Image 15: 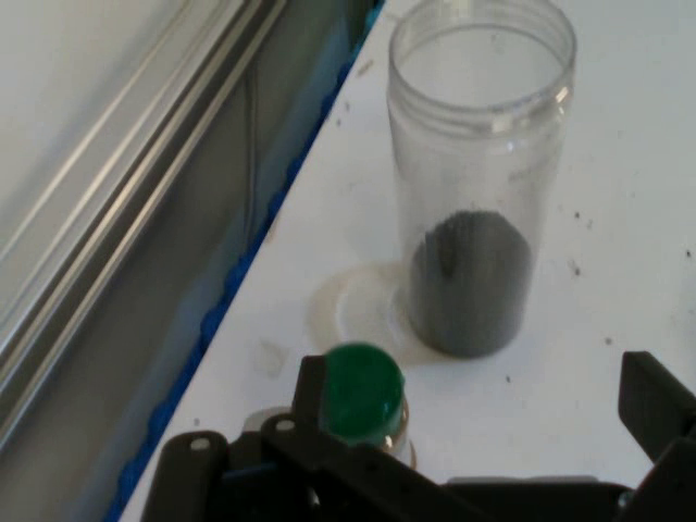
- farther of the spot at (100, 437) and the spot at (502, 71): the spot at (100, 437)
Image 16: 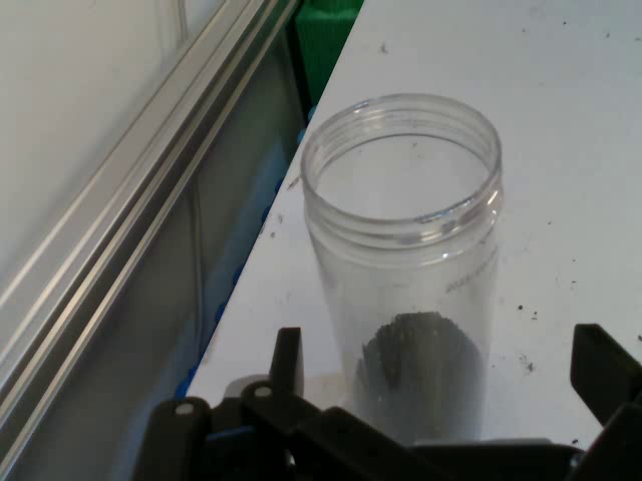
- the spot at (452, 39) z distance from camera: 21 inches
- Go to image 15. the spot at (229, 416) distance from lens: 14 inches
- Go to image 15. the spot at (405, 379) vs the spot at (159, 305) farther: the spot at (159, 305)
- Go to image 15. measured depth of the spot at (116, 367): 25 inches
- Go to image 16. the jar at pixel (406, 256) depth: 7 inches
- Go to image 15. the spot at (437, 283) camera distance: 12 inches
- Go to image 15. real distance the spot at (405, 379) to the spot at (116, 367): 15 inches
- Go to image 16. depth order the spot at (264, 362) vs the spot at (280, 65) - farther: the spot at (280, 65)
